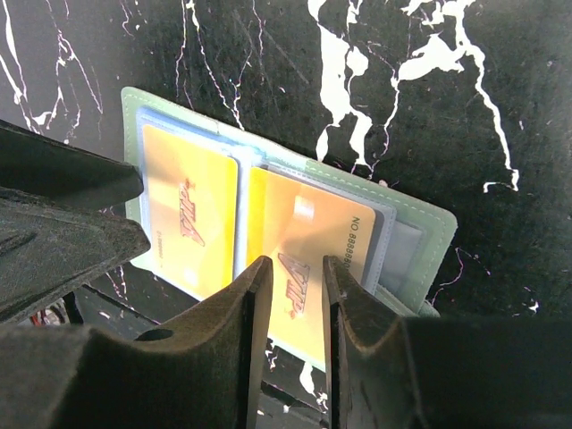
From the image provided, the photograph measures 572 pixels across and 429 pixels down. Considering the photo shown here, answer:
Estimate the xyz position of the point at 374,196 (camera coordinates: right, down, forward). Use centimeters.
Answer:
(3.2, -0.7, 13.9)

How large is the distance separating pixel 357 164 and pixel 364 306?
6.4 centimetres

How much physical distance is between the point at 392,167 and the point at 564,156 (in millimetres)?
51

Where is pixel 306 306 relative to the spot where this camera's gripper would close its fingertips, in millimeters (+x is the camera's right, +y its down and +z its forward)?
(6, 22, 22)

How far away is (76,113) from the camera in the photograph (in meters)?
0.22

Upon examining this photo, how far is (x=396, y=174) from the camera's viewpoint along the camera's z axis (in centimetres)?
13.4

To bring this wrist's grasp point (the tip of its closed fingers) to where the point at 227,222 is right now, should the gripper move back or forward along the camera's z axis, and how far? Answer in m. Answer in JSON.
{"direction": "forward", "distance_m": 0.027}

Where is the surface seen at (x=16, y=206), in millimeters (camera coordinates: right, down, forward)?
(-83, -2, 125)

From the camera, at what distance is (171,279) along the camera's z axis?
0.22 m

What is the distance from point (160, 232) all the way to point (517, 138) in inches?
6.56

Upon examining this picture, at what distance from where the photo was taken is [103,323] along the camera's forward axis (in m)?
0.33

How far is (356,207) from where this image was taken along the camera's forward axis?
0.14 m

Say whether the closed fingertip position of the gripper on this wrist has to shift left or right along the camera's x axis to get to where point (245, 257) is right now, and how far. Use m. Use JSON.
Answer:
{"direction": "left", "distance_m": 0.022}

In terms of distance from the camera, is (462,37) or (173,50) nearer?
(462,37)

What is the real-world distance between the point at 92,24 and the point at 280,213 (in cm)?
12.3

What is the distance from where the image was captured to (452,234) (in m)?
0.13

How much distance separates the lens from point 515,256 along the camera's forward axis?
0.12 m

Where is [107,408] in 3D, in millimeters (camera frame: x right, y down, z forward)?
(-18, 20, 40)

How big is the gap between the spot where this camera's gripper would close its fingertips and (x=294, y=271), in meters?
0.02

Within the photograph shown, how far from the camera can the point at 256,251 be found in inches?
6.87

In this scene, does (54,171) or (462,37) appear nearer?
(462,37)

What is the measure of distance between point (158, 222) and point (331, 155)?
4.05 inches

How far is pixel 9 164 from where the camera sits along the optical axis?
0.571 ft

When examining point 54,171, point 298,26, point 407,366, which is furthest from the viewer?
point 54,171

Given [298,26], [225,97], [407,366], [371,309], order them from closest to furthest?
[407,366], [371,309], [298,26], [225,97]

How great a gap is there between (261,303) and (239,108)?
0.08 meters

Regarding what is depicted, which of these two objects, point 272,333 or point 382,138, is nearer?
point 382,138
